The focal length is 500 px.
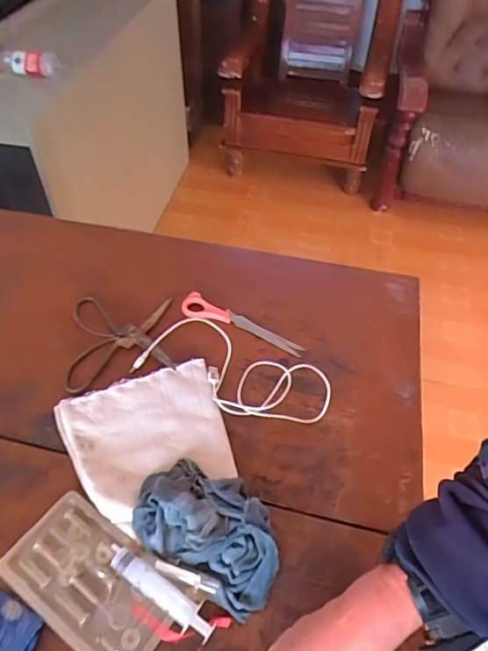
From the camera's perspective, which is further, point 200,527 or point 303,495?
point 303,495

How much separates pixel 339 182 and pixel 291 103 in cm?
42.6

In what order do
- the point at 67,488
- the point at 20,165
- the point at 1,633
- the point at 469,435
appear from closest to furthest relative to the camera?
the point at 1,633 < the point at 67,488 < the point at 20,165 < the point at 469,435

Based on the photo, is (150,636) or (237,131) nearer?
(150,636)

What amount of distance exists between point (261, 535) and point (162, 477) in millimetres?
124

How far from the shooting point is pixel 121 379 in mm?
662

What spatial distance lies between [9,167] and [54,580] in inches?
42.93

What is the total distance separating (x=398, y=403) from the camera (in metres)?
0.663

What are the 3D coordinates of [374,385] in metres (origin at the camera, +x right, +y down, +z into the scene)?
(0.178, 0.082, 0.681)

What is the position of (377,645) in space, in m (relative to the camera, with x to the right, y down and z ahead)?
(0.096, 0.230, 0.358)

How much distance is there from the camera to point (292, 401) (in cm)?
65.1

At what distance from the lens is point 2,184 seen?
131.2 centimetres

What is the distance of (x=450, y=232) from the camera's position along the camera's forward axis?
7.027 ft

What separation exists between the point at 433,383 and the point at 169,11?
1611 millimetres

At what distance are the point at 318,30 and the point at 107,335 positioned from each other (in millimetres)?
1992

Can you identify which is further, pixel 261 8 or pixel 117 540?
pixel 261 8

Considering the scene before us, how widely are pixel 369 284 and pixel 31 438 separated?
0.541 metres

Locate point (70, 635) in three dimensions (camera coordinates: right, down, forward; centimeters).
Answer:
(-16.3, 29.2, 46.8)

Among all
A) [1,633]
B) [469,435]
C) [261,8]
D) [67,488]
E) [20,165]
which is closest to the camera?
[1,633]

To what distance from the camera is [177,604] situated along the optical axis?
471 mm

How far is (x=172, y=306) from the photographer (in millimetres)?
754

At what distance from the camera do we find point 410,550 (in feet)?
1.184

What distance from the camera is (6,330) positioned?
72.5cm
